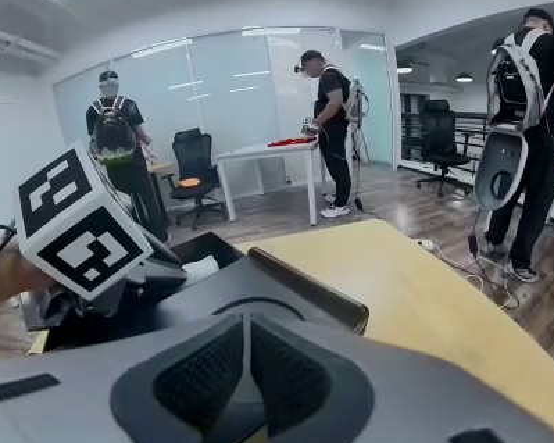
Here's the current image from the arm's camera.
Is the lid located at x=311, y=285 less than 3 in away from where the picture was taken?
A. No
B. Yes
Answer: A.
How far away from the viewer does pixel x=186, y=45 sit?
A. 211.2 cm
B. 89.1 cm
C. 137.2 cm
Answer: A.
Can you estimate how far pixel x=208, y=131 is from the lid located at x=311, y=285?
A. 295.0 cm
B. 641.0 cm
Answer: A.
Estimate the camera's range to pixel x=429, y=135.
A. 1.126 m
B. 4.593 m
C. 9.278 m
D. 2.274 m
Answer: D.
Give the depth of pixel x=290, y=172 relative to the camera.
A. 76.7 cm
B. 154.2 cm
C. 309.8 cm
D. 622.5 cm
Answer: C.
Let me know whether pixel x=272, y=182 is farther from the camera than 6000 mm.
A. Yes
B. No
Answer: B.
